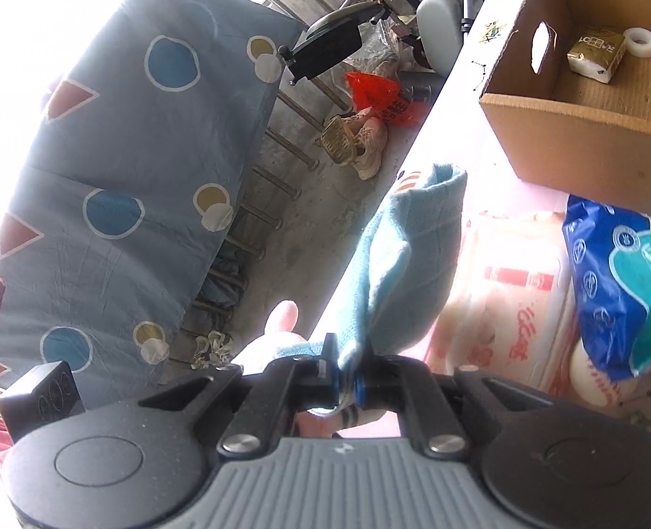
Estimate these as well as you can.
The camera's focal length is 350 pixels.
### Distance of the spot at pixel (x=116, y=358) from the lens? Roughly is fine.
Looks like 120 centimetres.

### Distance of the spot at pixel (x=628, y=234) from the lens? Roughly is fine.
Looks like 16 centimetres.

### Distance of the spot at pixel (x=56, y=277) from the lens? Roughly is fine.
Looks like 97 centimetres.

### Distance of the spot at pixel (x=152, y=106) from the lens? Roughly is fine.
Looks like 99 centimetres.

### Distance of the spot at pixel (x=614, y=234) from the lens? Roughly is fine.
Looks like 17 centimetres.

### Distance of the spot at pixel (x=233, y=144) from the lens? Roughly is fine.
Looks like 120 centimetres.

